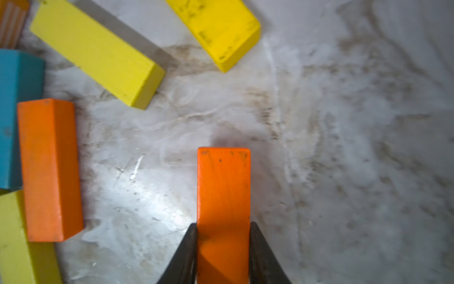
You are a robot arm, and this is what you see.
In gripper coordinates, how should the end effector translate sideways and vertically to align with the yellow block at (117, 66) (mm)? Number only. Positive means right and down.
-66, -82
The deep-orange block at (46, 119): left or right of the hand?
left
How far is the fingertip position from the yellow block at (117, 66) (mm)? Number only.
114
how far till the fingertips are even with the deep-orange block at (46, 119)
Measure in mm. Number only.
36
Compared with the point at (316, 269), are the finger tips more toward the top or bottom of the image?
top
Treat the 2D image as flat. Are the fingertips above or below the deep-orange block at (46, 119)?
below
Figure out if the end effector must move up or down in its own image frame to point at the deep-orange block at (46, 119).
up
